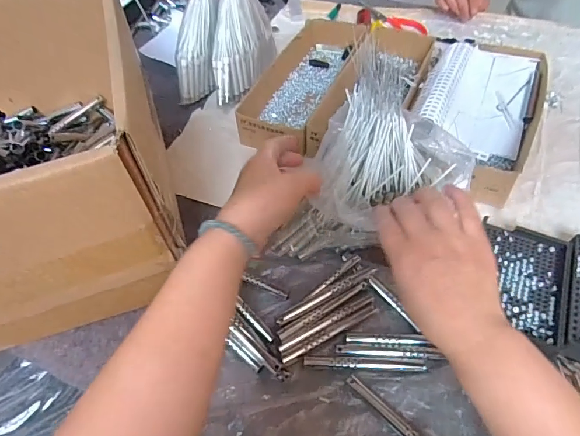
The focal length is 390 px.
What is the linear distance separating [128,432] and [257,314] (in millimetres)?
184

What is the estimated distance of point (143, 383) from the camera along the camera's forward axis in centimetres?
24.5

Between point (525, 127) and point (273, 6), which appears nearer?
point (525, 127)

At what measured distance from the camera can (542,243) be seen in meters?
0.428

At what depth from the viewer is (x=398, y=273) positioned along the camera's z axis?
31.1 cm

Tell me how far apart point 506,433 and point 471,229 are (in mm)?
140

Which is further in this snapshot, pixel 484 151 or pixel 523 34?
pixel 523 34

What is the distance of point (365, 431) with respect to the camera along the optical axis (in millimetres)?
334

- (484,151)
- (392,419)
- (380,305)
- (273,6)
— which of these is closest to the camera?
(392,419)

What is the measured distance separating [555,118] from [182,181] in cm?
55.0

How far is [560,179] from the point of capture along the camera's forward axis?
0.507 m

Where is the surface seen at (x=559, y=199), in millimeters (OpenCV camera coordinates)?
(333, -23, 485)

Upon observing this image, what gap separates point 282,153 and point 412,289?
0.580 ft

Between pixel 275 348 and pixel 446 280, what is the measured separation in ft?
0.565

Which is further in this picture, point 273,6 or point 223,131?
point 273,6

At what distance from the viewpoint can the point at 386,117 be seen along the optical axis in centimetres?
41.9

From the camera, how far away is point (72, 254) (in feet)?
1.034

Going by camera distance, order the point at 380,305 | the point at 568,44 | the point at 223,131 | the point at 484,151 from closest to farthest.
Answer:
the point at 380,305
the point at 484,151
the point at 223,131
the point at 568,44

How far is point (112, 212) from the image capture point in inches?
11.66

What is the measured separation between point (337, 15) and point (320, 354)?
0.722 meters

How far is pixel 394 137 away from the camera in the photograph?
41.9 centimetres

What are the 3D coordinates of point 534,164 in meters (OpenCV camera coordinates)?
(0.329, -0.072, 0.527)

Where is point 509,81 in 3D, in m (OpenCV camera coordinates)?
(0.330, -0.204, 0.588)
